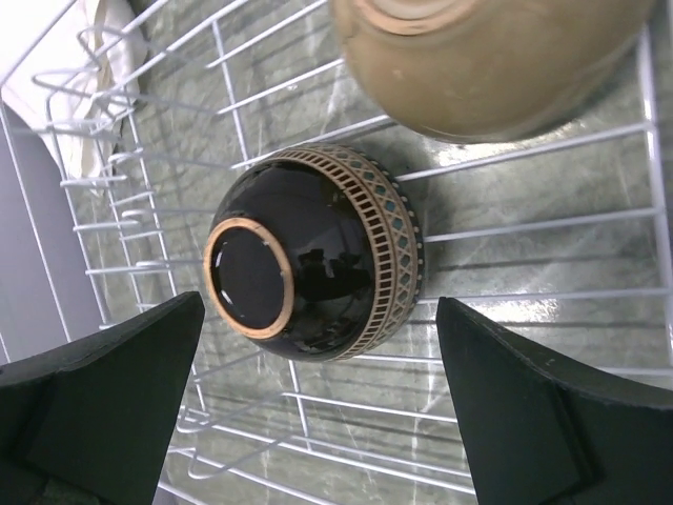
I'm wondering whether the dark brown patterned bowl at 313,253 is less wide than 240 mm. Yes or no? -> yes
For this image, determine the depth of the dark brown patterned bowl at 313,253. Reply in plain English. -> Approximately 163 mm.
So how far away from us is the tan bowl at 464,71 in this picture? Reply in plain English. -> Depth: 120 mm.
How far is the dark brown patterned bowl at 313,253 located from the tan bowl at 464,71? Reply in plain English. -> Approximately 83 mm.
